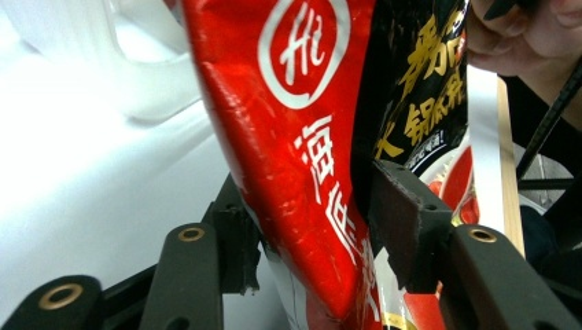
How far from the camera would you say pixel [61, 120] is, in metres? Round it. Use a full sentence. Pixel [61, 120] lies at roughly 0.18 m from the camera.
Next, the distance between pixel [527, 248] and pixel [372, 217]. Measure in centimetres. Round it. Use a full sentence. From pixel [527, 248] to pixel [372, 217] it is 37 cm.
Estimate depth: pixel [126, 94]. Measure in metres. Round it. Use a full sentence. The range from the camera to pixel [126, 94] is 0.17 m.
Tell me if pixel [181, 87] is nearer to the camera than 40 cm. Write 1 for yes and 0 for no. 1
